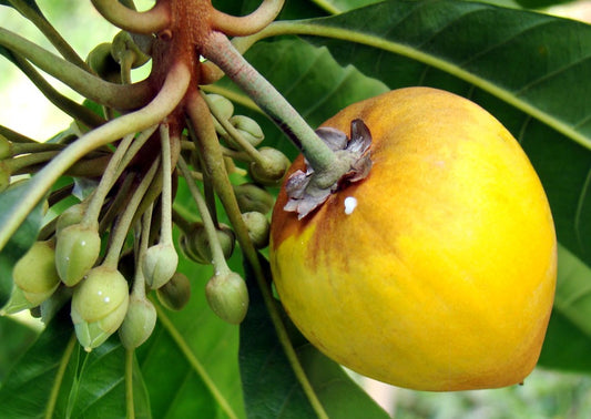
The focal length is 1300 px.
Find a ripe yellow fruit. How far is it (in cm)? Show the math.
Pixel: (425, 249)
Endpoints: (418, 387), (431, 90)
Size in pixels = √((431 - 418)² + (387 - 90)²) = 297 px
Physical size ≈ 6.6 cm
Distance = focal length × physical size / size in pixels = 1300 × 6.6 / 297 = 28.9 cm
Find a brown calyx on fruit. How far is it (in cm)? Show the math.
Pixel: (336, 175)
Endpoints: (288, 211), (368, 129)
Size in pixels = √((368 - 288)² + (211 - 129)²) = 115 px
Physical size ≈ 2.7 cm
Distance = focal length × physical size / size in pixels = 1300 × 2.7 / 115 = 30.5 cm
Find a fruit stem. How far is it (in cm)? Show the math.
Pixel: (268, 101)
Endpoints: (209, 38), (330, 166)
Size in pixels = √((330 - 209)² + (166 - 38)²) = 176 px
Physical size ≈ 4.0 cm
Distance = focal length × physical size / size in pixels = 1300 × 4.0 / 176 = 29.5 cm
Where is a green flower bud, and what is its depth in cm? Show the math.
Pixel: (99, 306)
Endpoints: (85, 349), (110, 267)
Size in pixels = √((110 - 85)² + (349 - 267)²) = 86 px
Physical size ≈ 1.9 cm
Distance = focal length × physical size / size in pixels = 1300 × 1.9 / 86 = 28.7 cm
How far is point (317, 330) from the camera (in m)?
0.303
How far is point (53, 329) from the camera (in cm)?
32.8
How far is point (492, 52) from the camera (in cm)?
34.7
